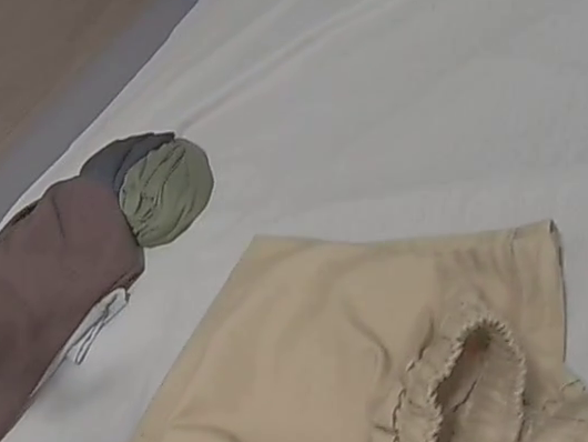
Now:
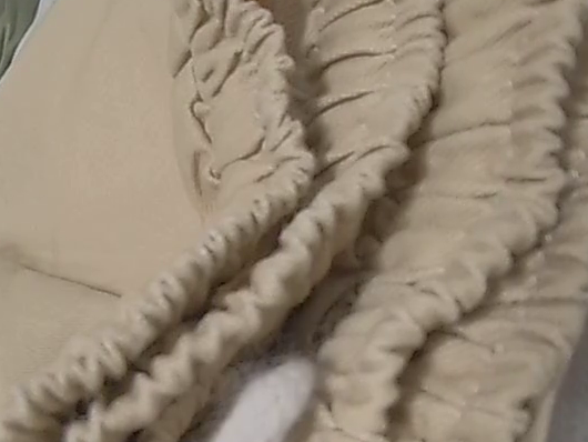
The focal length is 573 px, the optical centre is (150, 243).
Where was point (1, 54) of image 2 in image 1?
[178, 223]
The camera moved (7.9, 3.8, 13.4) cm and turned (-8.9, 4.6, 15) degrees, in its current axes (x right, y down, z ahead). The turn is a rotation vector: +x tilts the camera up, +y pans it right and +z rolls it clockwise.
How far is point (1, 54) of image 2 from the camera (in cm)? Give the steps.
Same point in image 1: (178, 223)
Lens distortion: too large to triangulate
Depth by eye: about 42.4 cm
